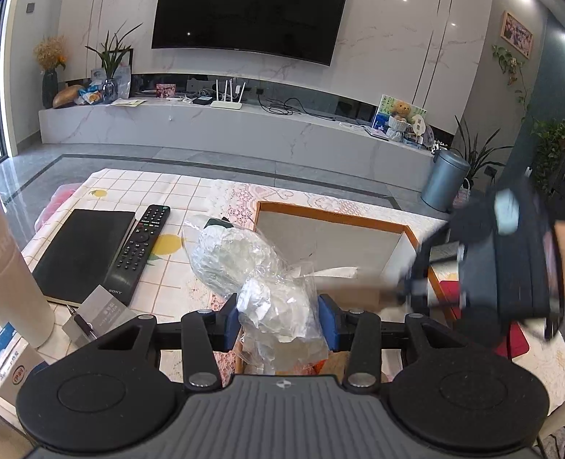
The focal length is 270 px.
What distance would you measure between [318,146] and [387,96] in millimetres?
654

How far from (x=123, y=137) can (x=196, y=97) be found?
1.864ft

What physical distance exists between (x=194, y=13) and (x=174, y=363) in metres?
1.830

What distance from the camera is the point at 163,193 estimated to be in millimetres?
495

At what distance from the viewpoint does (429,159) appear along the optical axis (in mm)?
1667

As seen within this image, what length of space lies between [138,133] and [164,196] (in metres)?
1.405

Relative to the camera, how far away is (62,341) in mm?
221

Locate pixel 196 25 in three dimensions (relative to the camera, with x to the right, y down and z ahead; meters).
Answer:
(-0.532, -1.276, 1.274)

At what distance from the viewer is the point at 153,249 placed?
0.376 meters

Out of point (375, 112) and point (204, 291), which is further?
point (375, 112)

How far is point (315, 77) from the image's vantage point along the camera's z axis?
5.237ft

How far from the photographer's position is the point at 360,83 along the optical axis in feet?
5.271

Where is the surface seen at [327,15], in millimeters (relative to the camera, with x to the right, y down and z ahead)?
(270, -1304, 1252)

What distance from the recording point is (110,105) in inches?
55.21

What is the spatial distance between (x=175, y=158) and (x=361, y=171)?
1.194 meters

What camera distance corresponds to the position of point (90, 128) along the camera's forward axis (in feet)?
4.834

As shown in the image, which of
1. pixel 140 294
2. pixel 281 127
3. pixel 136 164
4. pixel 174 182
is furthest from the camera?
pixel 281 127

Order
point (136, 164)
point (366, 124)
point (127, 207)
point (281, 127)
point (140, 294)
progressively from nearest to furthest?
point (140, 294) < point (127, 207) < point (136, 164) < point (281, 127) < point (366, 124)

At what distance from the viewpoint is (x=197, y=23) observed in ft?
4.144

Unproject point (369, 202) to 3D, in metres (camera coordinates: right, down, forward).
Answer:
(0.501, -0.158, 1.508)

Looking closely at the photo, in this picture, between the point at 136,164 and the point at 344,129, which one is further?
the point at 344,129

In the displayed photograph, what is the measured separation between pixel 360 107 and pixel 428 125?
559mm

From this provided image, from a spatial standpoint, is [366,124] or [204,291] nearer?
[204,291]
